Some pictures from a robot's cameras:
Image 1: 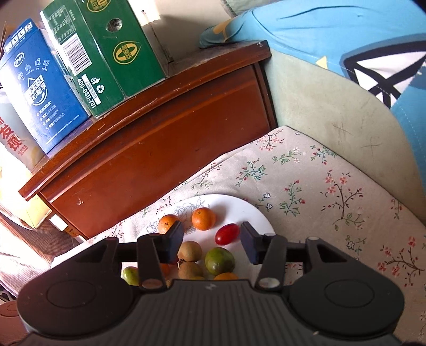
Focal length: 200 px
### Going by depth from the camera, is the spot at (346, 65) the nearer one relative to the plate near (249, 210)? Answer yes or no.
yes

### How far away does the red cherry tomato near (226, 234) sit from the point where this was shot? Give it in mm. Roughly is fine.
about 213 millimeters

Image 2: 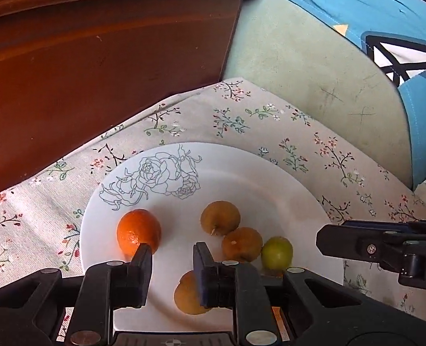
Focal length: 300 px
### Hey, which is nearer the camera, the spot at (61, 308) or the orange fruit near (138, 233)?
the spot at (61, 308)

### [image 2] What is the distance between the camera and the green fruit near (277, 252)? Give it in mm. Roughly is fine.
about 197 millimeters

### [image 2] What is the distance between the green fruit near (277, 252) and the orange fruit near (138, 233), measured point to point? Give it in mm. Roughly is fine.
about 93 millimeters

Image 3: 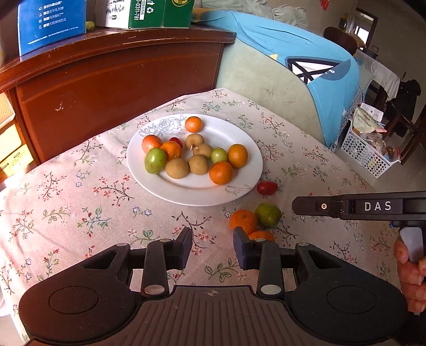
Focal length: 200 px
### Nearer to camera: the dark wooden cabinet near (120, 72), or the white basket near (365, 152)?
the dark wooden cabinet

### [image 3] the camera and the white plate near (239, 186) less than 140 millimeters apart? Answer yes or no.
no

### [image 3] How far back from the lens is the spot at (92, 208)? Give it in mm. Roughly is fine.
about 209 millimeters

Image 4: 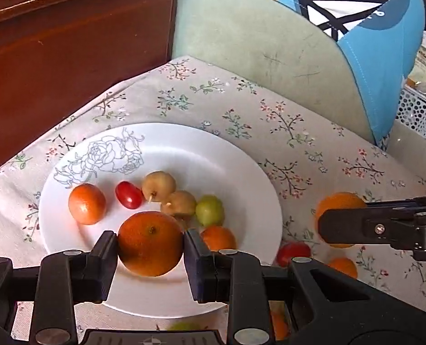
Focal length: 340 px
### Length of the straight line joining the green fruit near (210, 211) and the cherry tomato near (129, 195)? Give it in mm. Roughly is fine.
about 68 millimeters

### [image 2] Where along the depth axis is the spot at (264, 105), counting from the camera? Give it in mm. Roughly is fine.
about 379 millimeters

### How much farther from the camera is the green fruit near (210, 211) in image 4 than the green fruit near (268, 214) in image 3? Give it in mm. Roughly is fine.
34 millimeters

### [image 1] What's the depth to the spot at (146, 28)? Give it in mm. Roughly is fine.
about 468 millimeters

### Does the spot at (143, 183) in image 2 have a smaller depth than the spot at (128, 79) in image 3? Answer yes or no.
yes

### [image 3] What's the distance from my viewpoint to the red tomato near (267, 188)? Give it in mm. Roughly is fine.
about 265 millimeters

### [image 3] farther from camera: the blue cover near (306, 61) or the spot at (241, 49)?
the spot at (241, 49)

